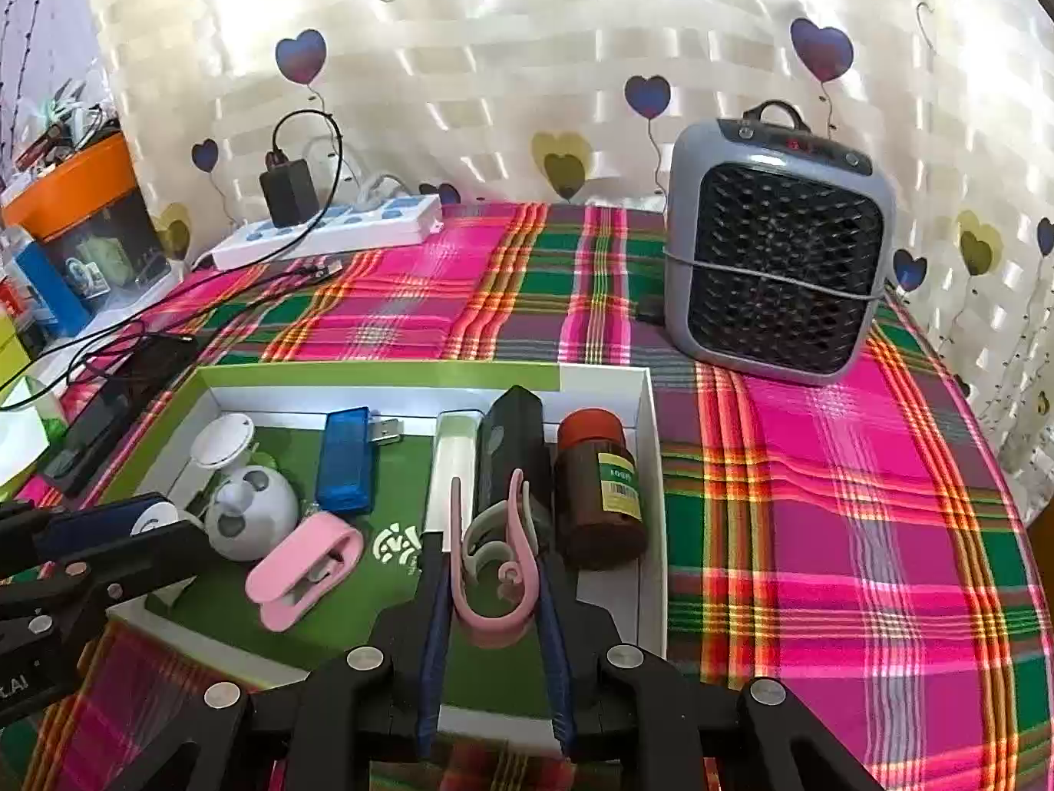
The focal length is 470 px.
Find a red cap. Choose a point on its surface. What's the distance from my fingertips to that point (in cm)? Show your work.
Where the fingertips would meet: at (492, 578), depth: about 12.9 cm
Red cap: at (591, 423), depth: about 17.4 cm
Forward = object depth - fingertip depth = 17.4 - 12.9 = 4.5 cm
Right of the fingertips: about 3.7 cm
Down from the fingertips: about -4.6 cm
Straight-line distance = sqrt(forward^2 + right^2 + down^2) = sqrt(4.5^2 + 3.7^2 + (-4.6)^2) = 7.4 cm
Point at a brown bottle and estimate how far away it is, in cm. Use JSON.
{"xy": [599, 531], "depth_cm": 14.5}
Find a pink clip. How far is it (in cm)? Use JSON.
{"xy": [322, 551], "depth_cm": 15.6}
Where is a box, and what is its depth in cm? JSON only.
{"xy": [493, 690], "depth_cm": 13.9}
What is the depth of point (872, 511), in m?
0.16
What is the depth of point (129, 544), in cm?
10.8
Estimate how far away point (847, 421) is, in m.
0.20
